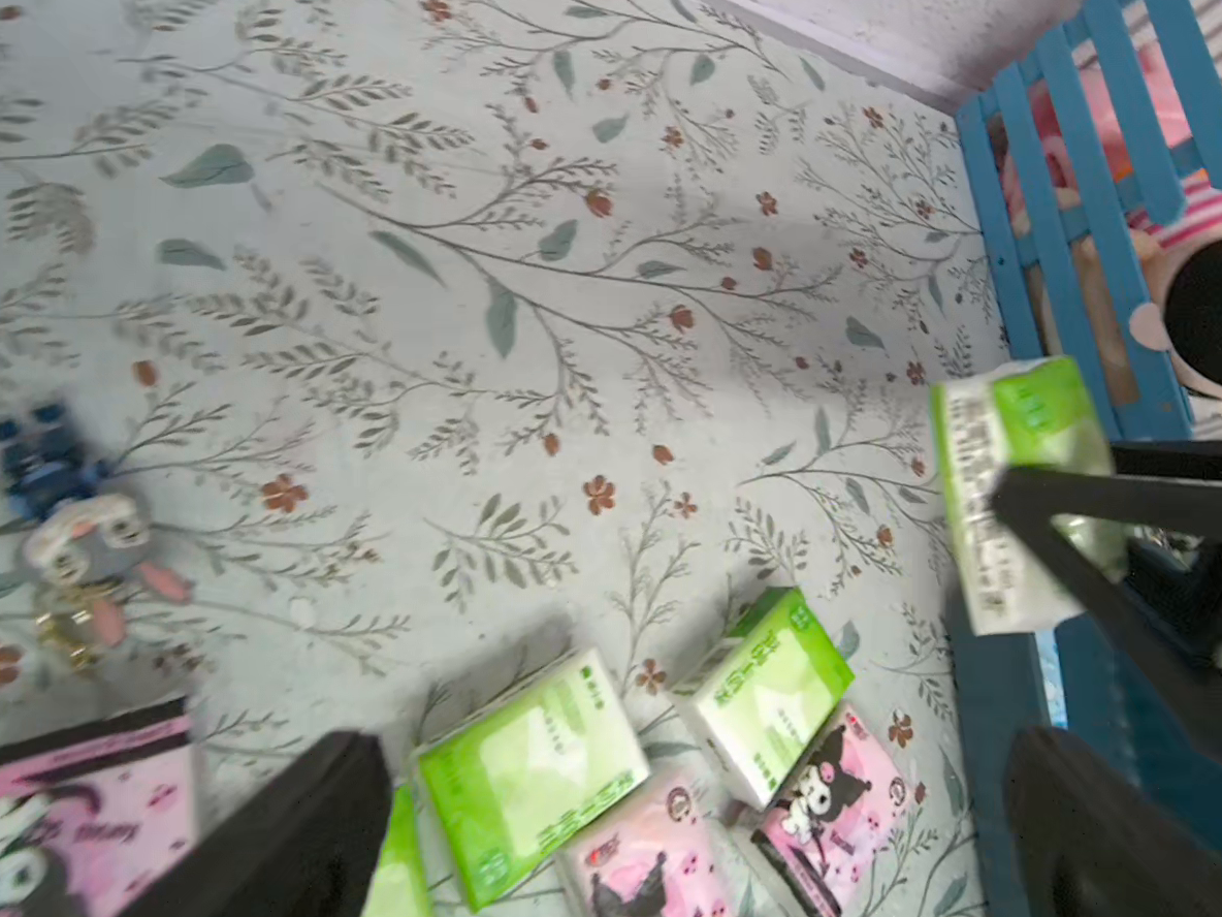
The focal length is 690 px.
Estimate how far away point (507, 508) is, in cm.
31.0
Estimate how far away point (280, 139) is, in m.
0.314
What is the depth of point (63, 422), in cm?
24.3
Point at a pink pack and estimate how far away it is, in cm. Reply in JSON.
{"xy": [642, 876], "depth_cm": 26.0}
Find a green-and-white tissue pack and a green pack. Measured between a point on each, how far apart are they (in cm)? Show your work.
Green-and-white tissue pack: at (1014, 415), depth ≈ 20.7 cm
Green pack: at (759, 699), depth ≈ 30.7 cm
Offset across the image ≈ 14.2 cm
Depth offset = 30.7 − 20.7 = 10.0 cm
Distance = √(offset across the image² + depth offset²) = √(14.2² + 10.0²) = 17.4 cm
